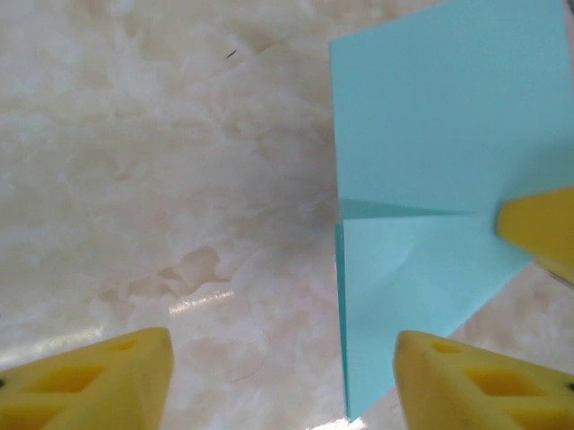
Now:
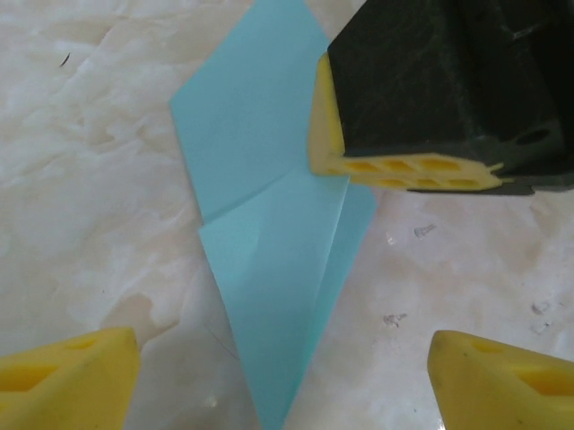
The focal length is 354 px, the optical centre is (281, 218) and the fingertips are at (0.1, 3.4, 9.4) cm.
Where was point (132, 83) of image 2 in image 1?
[268, 98]
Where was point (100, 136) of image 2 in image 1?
[232, 125]
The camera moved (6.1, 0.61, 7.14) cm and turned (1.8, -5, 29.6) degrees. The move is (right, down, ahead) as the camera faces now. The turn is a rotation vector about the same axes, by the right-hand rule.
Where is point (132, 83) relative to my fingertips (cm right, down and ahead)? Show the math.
Match in image 1: (268, 98)
Lens distortion: small
Without the rotation = (268, 98) rotated by (-1.8, 5, -29.6) degrees = (244, 124)
Shift in x = 244 - 132 = 112 px
Pixels from centre = 244 - 281 = -37 px
Depth = (focal length * move right - pixels from centre * move ahead) / shift = (354 * 6.1 - (-37) * 7.14) / 112 = (2159.4 - (-264.18)) / 112 = 2423.58 / 112 = 21.6 cm
Right of the camera = (x - centre x) * depth / focal length = (132 - 281) * 21.6 / 354 = -9.1 cm
Down from the camera = (y - centre y) * depth / focal length = (83 - 218) * 21.6 / 354 = -8.2 cm
Offset = (right, down, depth) - fingertips = (-9.1, -8.2, 21.6) - (0.1, 3.4, 9.4) = (-9.2, -11.6, 12.2) cm
Would closing now pinch that exact spot? no
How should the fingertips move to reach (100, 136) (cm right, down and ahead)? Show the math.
Match in image 1: (232, 125)
Lens distortion: small
Without the rotation = (232, 125) rotated by (-1.8, 5, -29.6) degrees = (226, 165)
Shift in x = 226 - 100 = 126 px
Pixels from centre = 226 - 281 = -55 px
Depth = (focal length * move right - pixels from centre * move ahead) / shift = (354 * 6.1 - (-55) * 7.14) / 126 = (2159.4 - (-392.7)) / 126 = 2552.1 / 126 = 20.3 cm
Right of the camera = (x - centre x) * depth / focal length = (100 - 281) * 20.3 / 354 = -10.4 cm
Down from the camera = (y - centre y) * depth / focal length = (136 - 218) * 20.3 / 354 = -4.7 cm
Offset = (right, down, depth) - fingertips = (-10.4, -4.7, 20.3) - (0.1, 3.4, 9.4) = (-10.5, -8.1, 10.9) cm
Would closing now pinch that exact spot? no
